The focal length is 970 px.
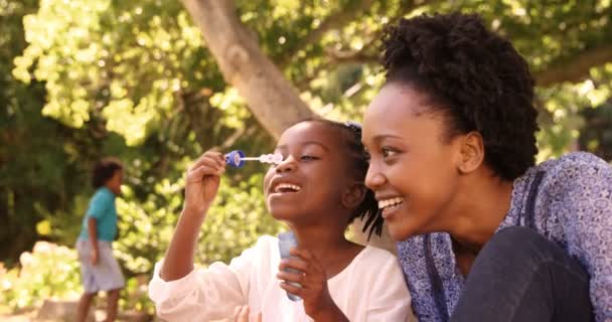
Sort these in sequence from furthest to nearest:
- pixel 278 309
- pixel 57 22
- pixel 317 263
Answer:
pixel 57 22, pixel 278 309, pixel 317 263

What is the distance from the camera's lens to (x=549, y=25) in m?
7.95

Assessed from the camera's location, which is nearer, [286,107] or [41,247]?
[286,107]

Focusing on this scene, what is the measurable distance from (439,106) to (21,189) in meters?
12.1

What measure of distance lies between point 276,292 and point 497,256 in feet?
2.88

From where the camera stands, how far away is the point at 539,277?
189 cm

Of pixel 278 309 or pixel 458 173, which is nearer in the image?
pixel 458 173

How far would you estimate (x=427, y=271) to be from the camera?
8.00ft

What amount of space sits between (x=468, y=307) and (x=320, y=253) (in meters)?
0.81

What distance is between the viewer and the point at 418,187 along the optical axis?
2107mm

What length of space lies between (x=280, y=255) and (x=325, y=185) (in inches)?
10.2

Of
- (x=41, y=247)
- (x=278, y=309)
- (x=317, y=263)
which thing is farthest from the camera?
(x=41, y=247)

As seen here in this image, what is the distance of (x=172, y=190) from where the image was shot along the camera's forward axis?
890 centimetres

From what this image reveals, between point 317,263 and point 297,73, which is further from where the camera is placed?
point 297,73

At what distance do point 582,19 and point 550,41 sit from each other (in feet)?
1.31

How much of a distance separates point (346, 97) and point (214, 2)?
3793 mm

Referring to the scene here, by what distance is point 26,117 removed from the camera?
12.8 m

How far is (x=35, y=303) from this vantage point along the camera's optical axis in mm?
9305

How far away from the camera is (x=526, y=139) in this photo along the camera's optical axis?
2.21m

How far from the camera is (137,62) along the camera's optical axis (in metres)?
7.69

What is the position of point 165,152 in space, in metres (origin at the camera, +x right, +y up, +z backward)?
(-1.57, 0.10, -10.91)

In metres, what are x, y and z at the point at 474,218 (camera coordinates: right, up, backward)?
(0.38, -0.13, -2.21)

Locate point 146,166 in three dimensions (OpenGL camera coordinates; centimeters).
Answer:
(-173, -6, -1055)
